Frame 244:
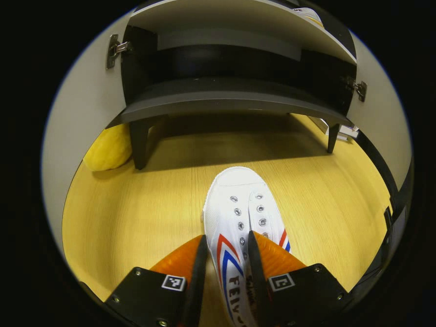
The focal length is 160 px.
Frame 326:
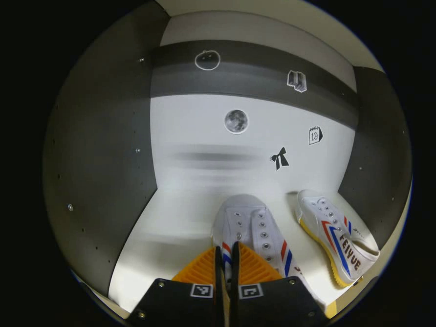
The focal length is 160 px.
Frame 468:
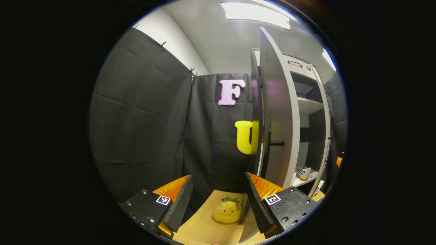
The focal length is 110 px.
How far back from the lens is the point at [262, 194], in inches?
3 inches.

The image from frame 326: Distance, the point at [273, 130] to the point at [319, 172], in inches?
Close to 7 inches.

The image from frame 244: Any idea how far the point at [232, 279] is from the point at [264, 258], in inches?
roughly 2 inches

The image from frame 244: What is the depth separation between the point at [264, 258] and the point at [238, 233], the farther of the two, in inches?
It's 2 inches deeper.

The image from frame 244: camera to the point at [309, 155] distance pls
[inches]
The camera is 12 inches from the point at [309, 155].

